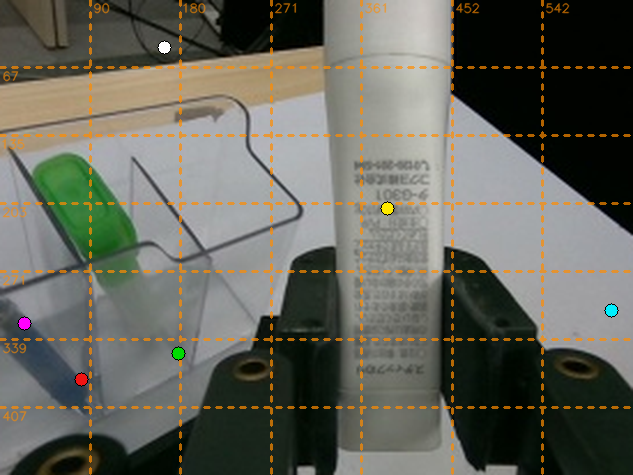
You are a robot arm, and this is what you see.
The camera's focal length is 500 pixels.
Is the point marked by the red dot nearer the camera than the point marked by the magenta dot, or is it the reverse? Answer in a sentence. Of the point marked by the red dot and the point marked by the magenta dot, the shallower in depth is the point marked by the magenta dot.
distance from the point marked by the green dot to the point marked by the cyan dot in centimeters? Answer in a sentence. From the point marked by the green dot to the point marked by the cyan dot it is 29.5 cm.
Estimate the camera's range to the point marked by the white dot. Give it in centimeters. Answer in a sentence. The depth of the point marked by the white dot is 168.1 cm.
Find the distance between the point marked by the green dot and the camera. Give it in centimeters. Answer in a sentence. The point marked by the green dot has a depth from the camera of 21.4 cm.
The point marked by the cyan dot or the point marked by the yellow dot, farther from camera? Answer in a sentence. Of the point marked by the cyan dot and the point marked by the yellow dot, the camera is farther from the point marked by the cyan dot.
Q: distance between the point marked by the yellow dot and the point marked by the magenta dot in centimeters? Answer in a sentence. A string stretched from the point marked by the yellow dot to the point marked by the magenta dot would measure 11.3 cm.
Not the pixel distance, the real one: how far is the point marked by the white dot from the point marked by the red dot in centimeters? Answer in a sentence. As the crow flies, the point marked by the white dot to the point marked by the red dot is 169.5 cm.
